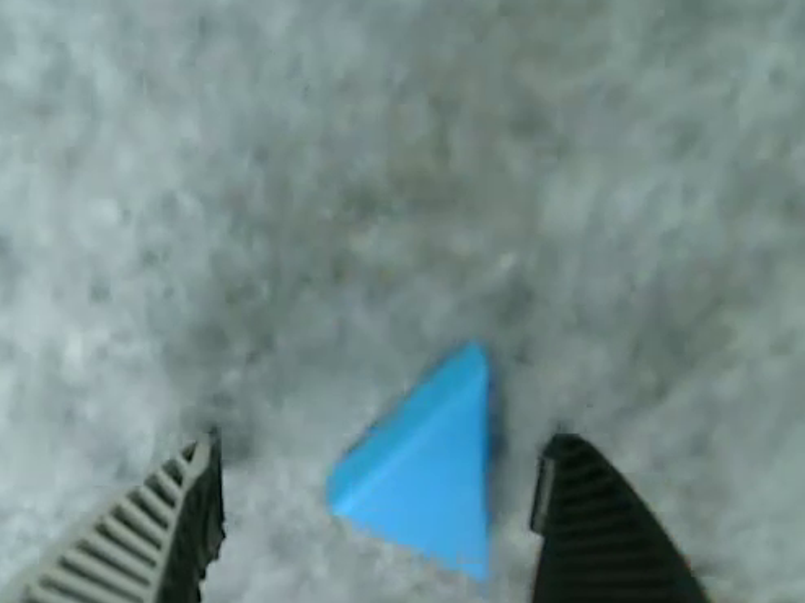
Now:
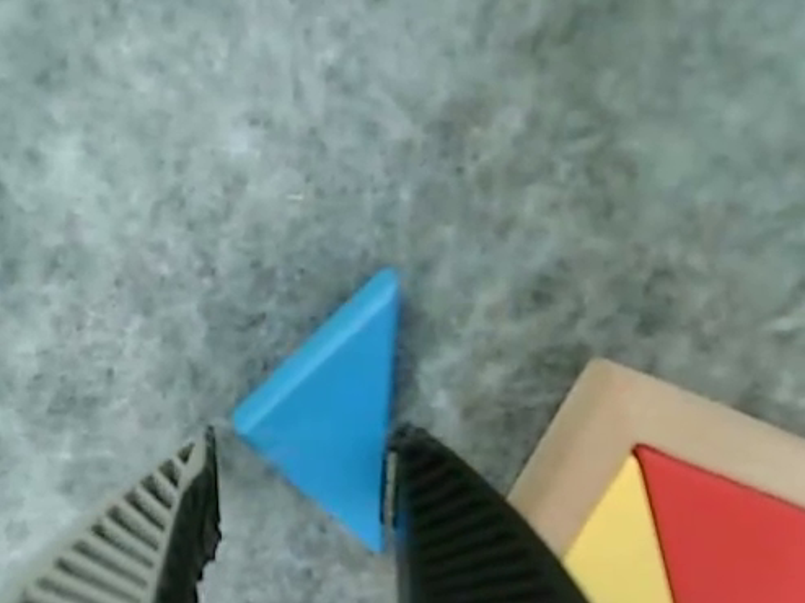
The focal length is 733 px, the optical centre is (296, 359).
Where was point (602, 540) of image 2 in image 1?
out of view
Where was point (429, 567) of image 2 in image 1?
on the gripper
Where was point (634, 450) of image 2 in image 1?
out of view
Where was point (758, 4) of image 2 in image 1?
out of view
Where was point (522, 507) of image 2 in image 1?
out of view
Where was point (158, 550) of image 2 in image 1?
on the gripper
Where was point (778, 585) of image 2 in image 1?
out of view
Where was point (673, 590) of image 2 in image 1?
out of view
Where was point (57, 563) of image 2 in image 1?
on the gripper
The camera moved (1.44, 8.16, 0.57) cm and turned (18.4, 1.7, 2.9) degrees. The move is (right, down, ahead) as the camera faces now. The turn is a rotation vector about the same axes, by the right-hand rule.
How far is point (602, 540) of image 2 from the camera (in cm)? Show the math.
In image 1: out of view, so can't triangulate
Depth by eye ≈ 12.3 cm
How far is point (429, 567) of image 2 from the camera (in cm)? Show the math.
In image 1: it moves with the camera, so can't triangulate
Depth by eye ≈ 9.3 cm
